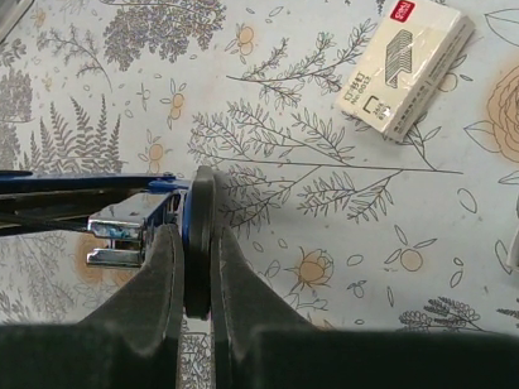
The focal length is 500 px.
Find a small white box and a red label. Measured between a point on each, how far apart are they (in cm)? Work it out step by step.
Small white box: at (421, 37), depth ≈ 19.4 cm
Red label: at (403, 9), depth ≈ 20.1 cm
Difference across the image ≈ 1.4 cm
Depth difference = 20.1 - 19.4 = 0.7 cm
Distance = sqrt(difference across the image^2 + depth difference^2) = sqrt(1.4^2 + 0.7^2) = 1.6 cm
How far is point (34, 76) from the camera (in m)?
0.440
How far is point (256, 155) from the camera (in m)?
0.268
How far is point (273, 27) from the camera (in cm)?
26.8
